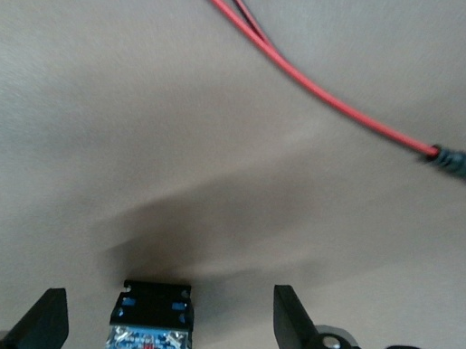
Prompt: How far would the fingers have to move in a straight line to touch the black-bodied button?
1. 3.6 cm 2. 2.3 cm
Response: 2.

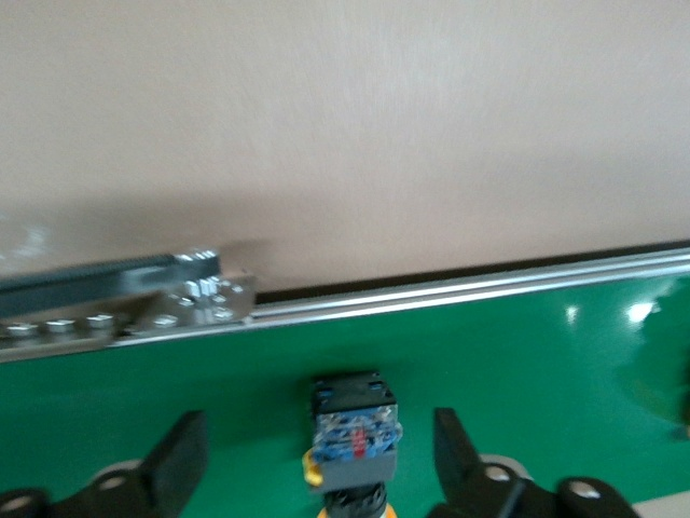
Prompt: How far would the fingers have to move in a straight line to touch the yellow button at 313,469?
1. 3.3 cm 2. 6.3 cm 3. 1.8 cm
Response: 1.

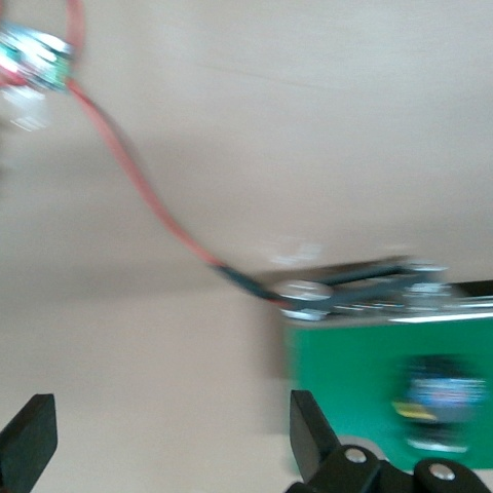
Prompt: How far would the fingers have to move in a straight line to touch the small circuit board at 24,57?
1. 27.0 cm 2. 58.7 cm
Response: 1.

